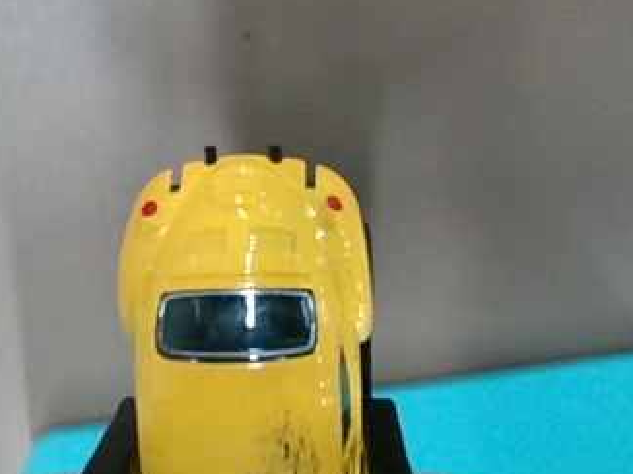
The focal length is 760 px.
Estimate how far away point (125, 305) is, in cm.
13.7
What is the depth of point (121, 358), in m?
0.30
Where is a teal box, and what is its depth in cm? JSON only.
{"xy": [632, 438], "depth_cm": 29.8}
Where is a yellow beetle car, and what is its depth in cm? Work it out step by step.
Position in the image: (243, 257)
Edges: (136, 380), (362, 380)
Size in pixels = 362 - 136 = 226 px
Real size ≈ 3.9 cm
Depth = focal length · real size / size in pixels = 760 · 3.9 / 226 = 13.1 cm
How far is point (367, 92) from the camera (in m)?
0.28
